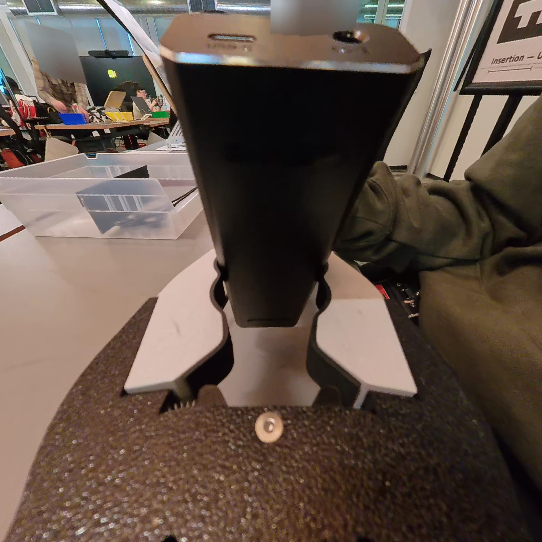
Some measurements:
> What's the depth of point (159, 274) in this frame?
That's 30.7cm.
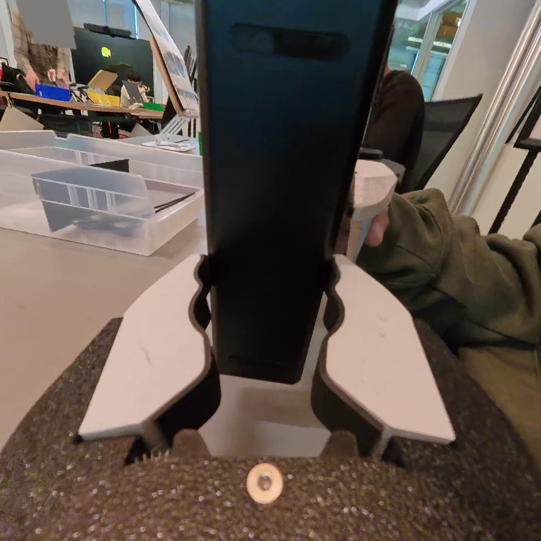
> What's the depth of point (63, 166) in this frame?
That's 32.3cm.
